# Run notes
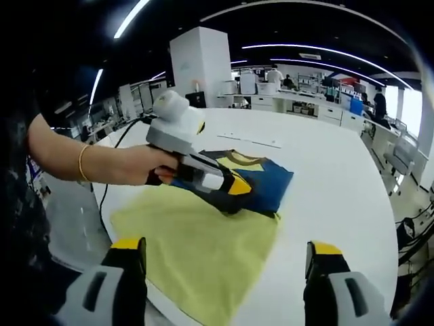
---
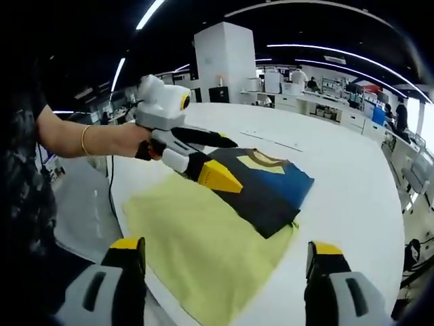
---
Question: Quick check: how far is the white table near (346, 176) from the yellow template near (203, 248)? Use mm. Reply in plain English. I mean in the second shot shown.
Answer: roughly 446 mm

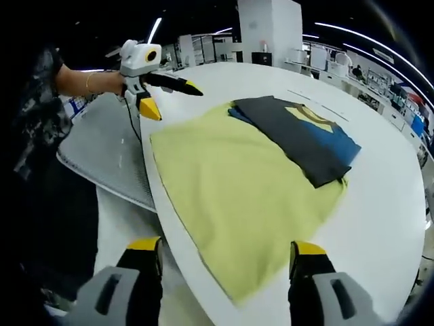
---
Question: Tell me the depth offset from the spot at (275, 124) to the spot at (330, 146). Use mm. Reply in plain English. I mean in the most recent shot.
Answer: Around -55 mm, I think.

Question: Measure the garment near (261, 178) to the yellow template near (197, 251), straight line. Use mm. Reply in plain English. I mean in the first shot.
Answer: That's roughly 238 mm.

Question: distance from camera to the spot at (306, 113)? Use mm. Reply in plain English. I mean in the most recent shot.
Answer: I'd estimate 328 mm.

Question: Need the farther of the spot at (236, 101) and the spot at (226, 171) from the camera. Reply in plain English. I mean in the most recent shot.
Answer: My answer is the spot at (236, 101).

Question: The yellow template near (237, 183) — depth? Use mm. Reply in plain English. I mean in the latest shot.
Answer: 204 mm or so.

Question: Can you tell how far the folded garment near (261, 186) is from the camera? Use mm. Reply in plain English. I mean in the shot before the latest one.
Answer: Close to 330 mm.

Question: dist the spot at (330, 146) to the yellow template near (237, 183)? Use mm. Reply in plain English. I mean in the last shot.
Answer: Estimated: 216 mm.

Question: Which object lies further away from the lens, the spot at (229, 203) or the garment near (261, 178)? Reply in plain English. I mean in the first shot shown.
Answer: The garment near (261, 178) is the farther one.

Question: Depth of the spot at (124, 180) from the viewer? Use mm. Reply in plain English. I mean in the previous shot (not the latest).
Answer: It's about 416 mm away.

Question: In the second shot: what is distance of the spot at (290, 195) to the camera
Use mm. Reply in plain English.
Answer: Depth: 297 mm.

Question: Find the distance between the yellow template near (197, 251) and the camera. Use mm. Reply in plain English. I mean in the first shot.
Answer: That's 223 mm.

